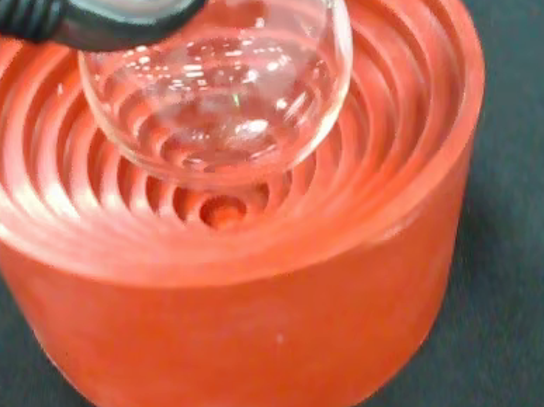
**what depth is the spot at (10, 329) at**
approximately 177 mm

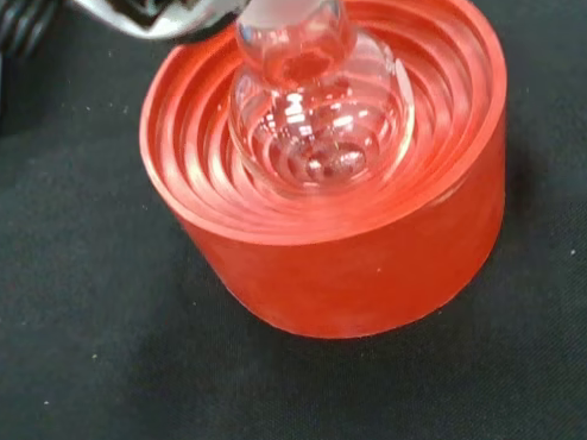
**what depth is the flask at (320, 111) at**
approximately 183 mm

